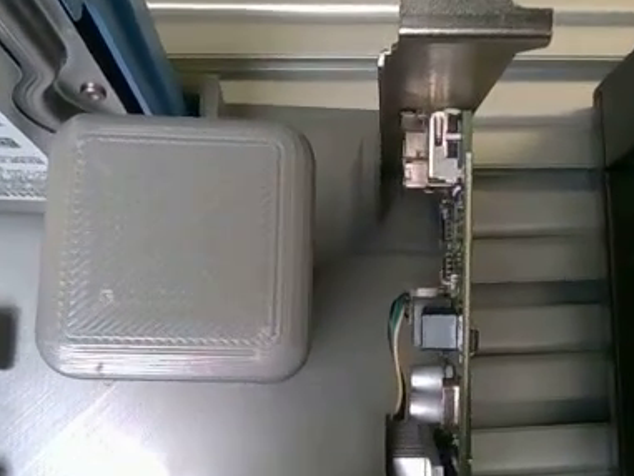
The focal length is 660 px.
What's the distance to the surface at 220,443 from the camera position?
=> 19.7 centimetres
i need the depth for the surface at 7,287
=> 20.4 centimetres
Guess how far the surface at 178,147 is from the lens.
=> 7.0 centimetres
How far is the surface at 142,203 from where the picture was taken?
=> 6.8 centimetres
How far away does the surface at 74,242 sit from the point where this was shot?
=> 6.8 centimetres
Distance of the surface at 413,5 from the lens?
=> 8.2 centimetres
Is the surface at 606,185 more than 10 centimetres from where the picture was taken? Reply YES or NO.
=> YES
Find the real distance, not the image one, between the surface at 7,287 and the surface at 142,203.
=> 15.7 centimetres
